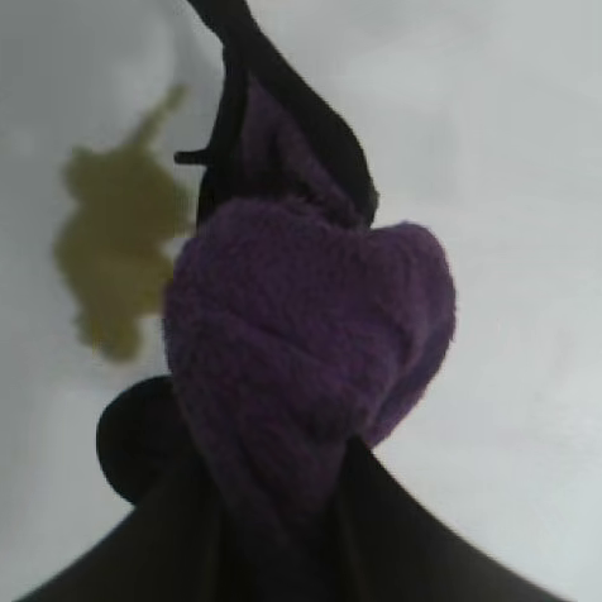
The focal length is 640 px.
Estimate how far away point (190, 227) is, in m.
0.207
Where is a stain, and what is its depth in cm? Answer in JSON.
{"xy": [116, 254], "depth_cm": 21.1}
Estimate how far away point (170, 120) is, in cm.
20.3
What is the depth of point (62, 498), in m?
0.225
